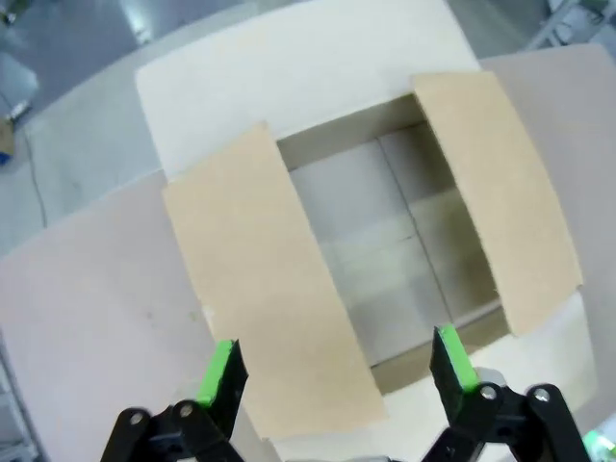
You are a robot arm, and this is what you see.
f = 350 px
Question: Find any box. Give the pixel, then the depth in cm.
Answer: (x=386, y=232), 39 cm

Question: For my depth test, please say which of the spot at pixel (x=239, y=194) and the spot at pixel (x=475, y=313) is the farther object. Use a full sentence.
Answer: Depth comparison of the spot at pixel (x=239, y=194) and the spot at pixel (x=475, y=313): the farther is the spot at pixel (x=475, y=313).

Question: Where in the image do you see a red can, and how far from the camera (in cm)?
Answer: I don't see a red can.

